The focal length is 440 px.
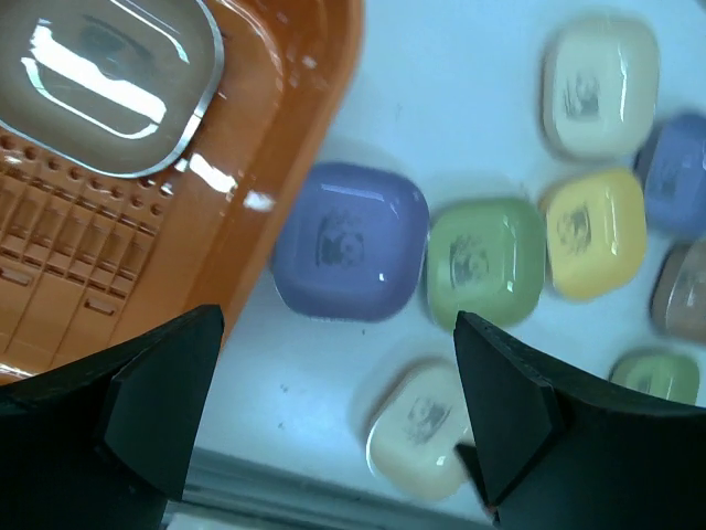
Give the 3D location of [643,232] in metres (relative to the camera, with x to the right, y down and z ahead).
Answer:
(0.348, -0.044, 0.514)

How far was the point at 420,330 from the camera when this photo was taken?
1.561 feet

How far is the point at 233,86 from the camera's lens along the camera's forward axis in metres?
0.355

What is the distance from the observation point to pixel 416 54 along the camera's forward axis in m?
0.420

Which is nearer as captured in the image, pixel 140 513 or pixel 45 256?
pixel 140 513

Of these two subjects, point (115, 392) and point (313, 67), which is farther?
point (313, 67)

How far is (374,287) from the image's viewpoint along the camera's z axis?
445mm

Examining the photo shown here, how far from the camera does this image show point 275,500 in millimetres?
461

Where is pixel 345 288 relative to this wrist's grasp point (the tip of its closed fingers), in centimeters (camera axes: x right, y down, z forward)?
(-0.1, 0.3, 28.8)

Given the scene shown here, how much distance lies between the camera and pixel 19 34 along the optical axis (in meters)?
0.302

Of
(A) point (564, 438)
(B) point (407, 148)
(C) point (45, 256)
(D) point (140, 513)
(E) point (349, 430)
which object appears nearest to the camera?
(A) point (564, 438)

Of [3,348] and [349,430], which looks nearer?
[3,348]

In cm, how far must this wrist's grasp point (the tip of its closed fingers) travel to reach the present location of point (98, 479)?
8.4

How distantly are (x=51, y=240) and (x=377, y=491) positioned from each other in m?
0.417

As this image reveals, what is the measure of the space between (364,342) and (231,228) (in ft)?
0.626

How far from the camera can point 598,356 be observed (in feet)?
1.870

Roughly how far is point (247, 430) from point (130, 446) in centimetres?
36.8

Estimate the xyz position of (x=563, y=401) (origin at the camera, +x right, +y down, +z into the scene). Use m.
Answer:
(0.036, 0.023, 0.073)

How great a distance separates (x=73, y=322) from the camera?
0.347m

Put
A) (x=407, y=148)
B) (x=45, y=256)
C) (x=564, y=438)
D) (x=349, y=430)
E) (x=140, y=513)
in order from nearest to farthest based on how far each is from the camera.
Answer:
(x=564, y=438) < (x=140, y=513) < (x=45, y=256) < (x=407, y=148) < (x=349, y=430)

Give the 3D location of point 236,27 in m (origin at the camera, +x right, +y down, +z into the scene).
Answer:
(-0.094, -0.195, 0.346)

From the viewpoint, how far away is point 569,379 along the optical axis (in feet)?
0.277

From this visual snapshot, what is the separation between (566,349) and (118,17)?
58.0cm

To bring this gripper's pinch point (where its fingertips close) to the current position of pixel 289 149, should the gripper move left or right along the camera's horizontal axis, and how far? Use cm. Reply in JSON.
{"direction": "left", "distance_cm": 3.3}

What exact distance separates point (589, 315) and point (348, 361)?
0.327 metres

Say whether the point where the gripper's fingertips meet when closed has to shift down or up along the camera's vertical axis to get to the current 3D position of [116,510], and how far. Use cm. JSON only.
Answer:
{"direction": "down", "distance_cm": 3.2}

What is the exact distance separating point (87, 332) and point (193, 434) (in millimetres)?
282
